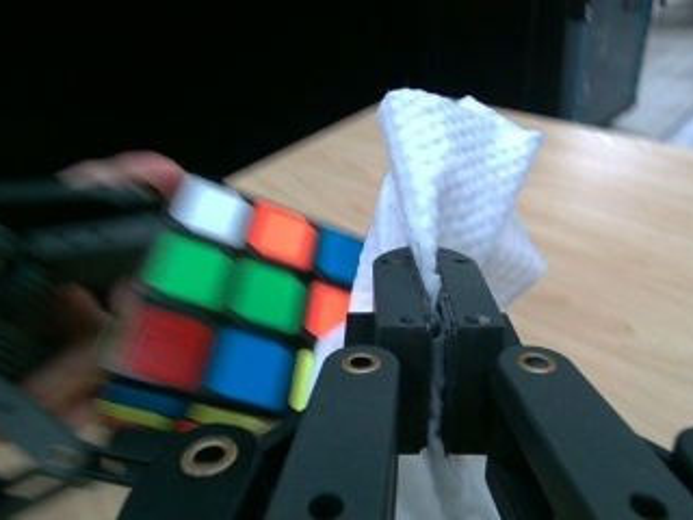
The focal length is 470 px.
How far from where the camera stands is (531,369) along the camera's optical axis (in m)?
0.068

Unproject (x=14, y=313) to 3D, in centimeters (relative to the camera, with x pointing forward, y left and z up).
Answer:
(15.3, 10.2, -1.6)

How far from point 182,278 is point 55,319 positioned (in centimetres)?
6.7

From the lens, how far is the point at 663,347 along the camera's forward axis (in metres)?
0.253

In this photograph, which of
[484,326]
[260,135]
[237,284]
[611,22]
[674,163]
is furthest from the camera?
[611,22]

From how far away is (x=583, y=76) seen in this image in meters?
1.434

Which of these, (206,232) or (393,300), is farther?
(206,232)

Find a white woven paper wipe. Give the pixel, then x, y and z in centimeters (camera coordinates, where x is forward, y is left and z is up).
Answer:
[455, 163], at (11.5, -2.7, 2.4)

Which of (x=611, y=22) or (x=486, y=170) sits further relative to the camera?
(x=611, y=22)

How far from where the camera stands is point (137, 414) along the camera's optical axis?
13.3 centimetres

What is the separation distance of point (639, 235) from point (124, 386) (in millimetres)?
345

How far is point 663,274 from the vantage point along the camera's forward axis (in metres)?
0.296

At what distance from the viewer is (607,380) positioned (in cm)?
24.5

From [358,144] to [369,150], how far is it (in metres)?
0.025

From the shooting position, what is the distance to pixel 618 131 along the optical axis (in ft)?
5.687

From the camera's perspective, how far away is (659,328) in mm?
264

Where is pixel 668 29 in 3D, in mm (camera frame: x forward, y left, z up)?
(2600, -1884, 1355)

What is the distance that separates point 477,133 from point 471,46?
53.02 inches
